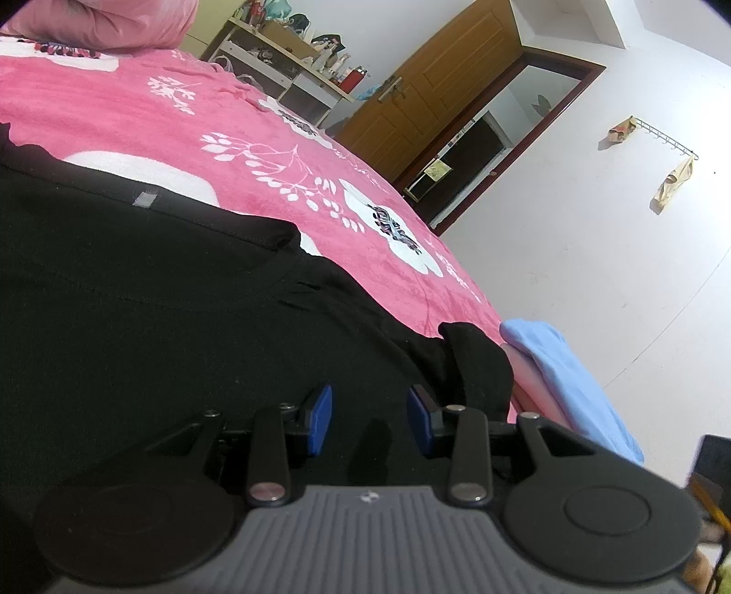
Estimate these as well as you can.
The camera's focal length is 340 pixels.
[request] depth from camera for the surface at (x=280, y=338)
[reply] 15.6 cm.
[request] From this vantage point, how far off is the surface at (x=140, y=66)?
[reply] 28.9 cm.
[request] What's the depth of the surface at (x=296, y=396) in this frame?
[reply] 13.9 cm.
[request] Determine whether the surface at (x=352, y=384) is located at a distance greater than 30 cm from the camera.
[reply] No.
